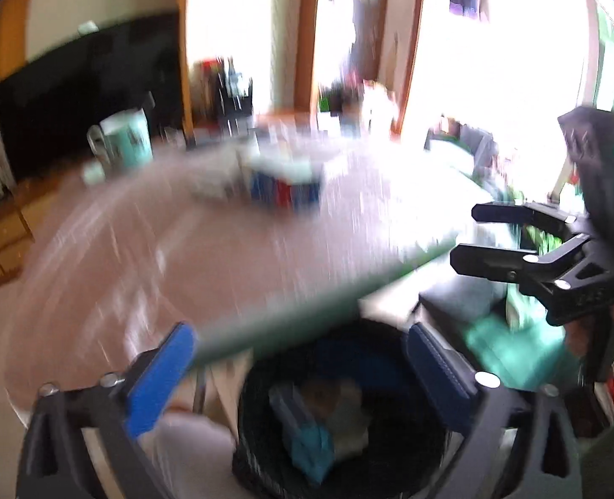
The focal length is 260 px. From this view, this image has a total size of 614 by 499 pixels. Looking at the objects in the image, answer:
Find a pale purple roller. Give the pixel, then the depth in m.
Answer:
(284, 403), 0.300 m

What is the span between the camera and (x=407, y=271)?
0.216 m

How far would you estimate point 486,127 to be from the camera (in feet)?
7.253

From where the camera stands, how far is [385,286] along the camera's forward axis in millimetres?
208

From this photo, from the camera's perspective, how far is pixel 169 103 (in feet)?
3.699

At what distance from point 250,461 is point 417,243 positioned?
0.280 m

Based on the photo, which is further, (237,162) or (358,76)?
(358,76)

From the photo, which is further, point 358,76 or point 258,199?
point 358,76

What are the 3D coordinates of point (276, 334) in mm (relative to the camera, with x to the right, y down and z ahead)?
(-20, 58, 168)

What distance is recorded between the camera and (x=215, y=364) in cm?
15.2

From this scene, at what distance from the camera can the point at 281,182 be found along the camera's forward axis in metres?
0.265

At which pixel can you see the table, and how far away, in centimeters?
(174,267), 21.4 centimeters

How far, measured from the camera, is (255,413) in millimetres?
224

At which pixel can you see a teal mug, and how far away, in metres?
[125, 138], 0.313 metres

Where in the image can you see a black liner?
(259,483)

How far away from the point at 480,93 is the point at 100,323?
3447mm

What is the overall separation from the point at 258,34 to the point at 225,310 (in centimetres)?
193.4

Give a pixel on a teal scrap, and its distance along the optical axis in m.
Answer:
[309, 445], 0.275 m

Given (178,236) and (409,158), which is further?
(409,158)

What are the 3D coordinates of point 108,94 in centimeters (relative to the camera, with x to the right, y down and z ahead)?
(-104.4, -84.4, 89.5)

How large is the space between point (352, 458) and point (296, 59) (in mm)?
2153

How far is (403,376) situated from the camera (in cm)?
30.4
